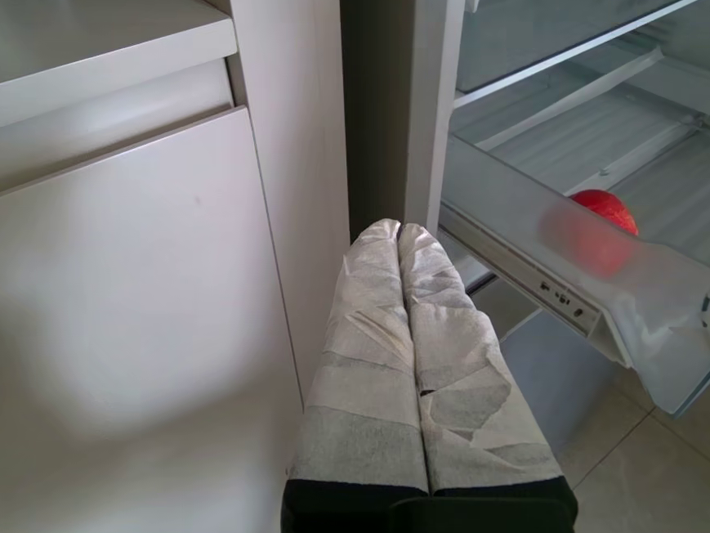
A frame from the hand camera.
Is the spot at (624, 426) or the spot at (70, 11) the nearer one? spot at (70, 11)
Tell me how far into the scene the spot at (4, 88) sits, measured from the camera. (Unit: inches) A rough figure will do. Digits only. 9
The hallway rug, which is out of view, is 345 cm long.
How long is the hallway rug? 345 cm
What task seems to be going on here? The gripper seems to be putting something into or taking something out of an open fridge drawer.
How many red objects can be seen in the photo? One
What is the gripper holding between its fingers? Nothing
